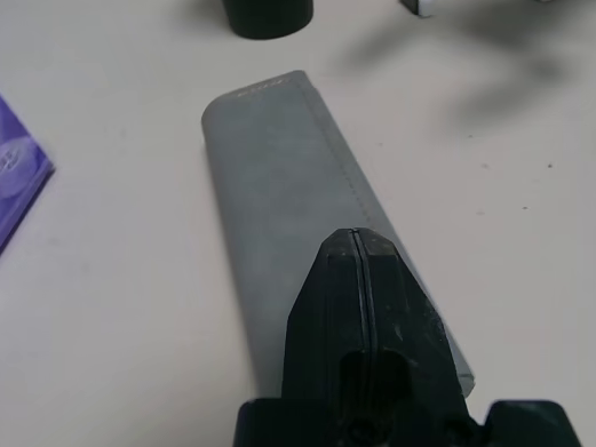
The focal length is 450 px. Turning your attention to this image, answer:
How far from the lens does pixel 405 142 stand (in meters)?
0.214

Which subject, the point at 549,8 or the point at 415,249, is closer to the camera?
the point at 415,249

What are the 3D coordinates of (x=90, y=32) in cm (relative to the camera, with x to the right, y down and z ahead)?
(-15.4, -14.2, 33.8)

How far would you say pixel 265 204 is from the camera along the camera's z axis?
16.5cm

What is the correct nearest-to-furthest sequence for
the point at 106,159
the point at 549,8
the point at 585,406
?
the point at 585,406 < the point at 106,159 < the point at 549,8

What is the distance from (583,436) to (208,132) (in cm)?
17.8

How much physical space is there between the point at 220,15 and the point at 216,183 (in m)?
0.199

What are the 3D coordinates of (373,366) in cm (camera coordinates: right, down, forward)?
(1.4, 2.6, 8.0)

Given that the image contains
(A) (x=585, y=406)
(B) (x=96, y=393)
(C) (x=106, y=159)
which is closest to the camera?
(A) (x=585, y=406)

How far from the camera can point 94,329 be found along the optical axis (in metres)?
0.173

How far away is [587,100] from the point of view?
0.215m

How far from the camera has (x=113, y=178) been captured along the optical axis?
22.7cm

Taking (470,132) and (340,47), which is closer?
(470,132)

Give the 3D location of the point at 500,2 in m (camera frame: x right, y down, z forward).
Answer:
(0.135, -0.148, 0.289)

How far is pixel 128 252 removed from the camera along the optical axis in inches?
7.68

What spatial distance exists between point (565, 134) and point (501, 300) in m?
0.099

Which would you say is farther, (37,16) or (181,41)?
(37,16)

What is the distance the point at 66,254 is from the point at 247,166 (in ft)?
0.296

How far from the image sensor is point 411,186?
195 millimetres

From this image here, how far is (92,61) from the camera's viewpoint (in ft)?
1.014

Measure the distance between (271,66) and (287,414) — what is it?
0.812 feet

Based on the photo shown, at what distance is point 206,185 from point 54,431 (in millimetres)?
114

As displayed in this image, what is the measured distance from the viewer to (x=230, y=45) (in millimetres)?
299
